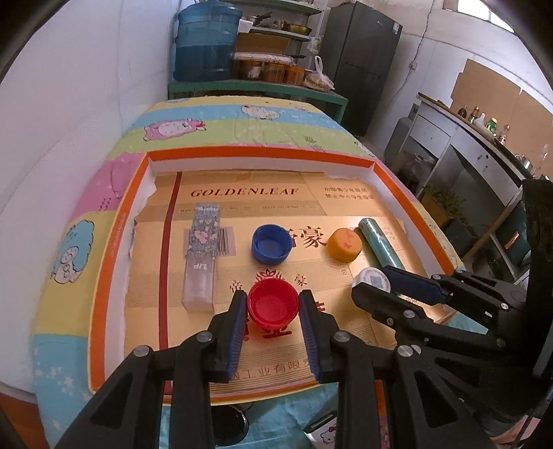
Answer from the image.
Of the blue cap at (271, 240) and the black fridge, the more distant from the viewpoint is the black fridge.
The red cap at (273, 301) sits 124 mm from the camera.
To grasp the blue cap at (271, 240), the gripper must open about 30 mm.
